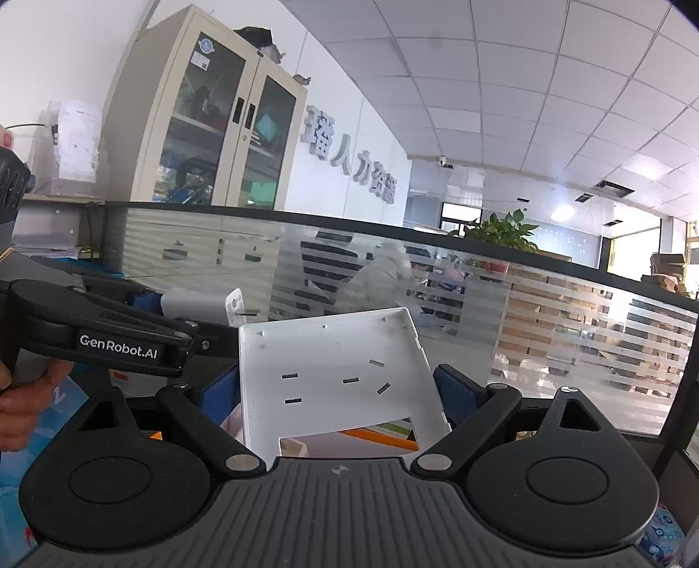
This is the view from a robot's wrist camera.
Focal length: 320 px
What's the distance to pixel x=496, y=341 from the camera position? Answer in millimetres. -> 399 millimetres.
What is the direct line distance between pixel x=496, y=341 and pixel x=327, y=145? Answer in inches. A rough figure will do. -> 96 inches.
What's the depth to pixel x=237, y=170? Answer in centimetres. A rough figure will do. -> 118 centimetres.
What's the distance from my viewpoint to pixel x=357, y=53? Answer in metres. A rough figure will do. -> 2.14 metres.
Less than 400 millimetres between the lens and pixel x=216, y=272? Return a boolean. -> False
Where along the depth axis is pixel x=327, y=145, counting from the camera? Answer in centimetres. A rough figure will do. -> 248 centimetres.
